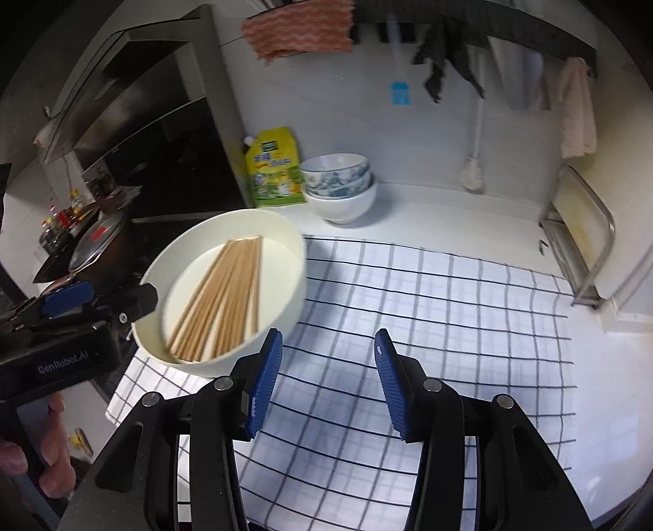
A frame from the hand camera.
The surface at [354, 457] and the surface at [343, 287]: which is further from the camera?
surface at [343, 287]

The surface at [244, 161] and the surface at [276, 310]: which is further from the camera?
surface at [244, 161]

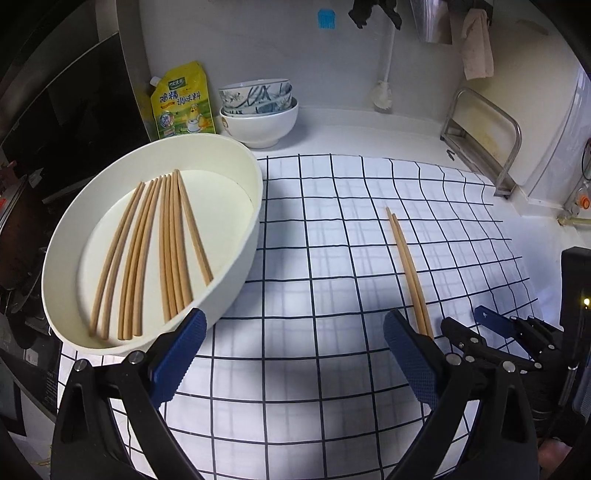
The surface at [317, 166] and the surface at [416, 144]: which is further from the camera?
surface at [416, 144]

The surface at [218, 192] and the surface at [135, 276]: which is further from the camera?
surface at [218, 192]

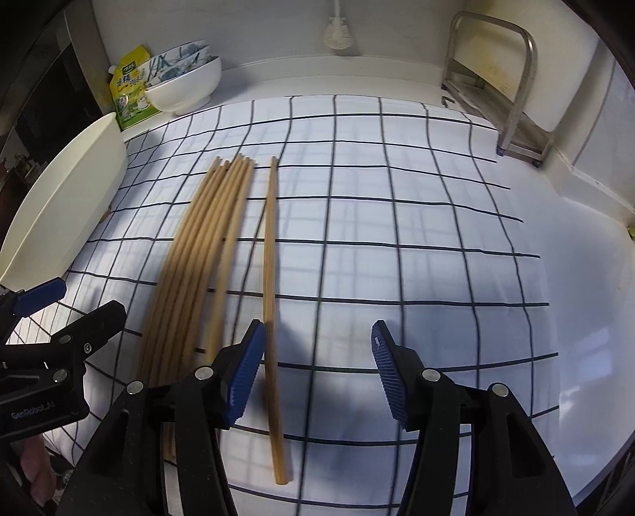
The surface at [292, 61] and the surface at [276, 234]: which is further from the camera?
surface at [292, 61]

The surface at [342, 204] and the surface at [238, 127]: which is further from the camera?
surface at [238, 127]

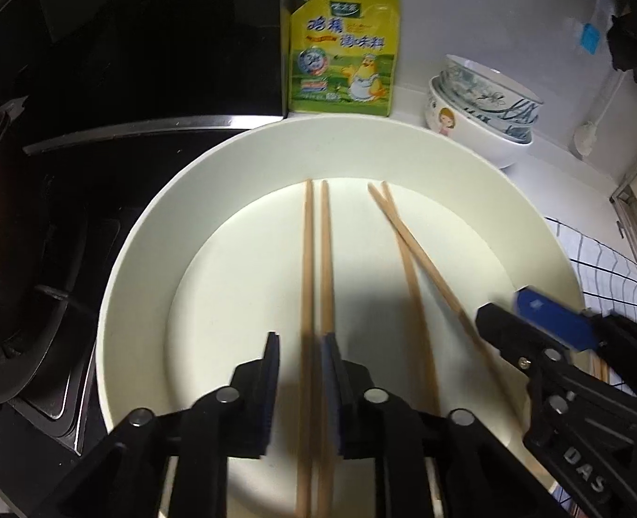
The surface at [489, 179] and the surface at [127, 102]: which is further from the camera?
surface at [127, 102]

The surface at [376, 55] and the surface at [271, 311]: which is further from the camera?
surface at [376, 55]

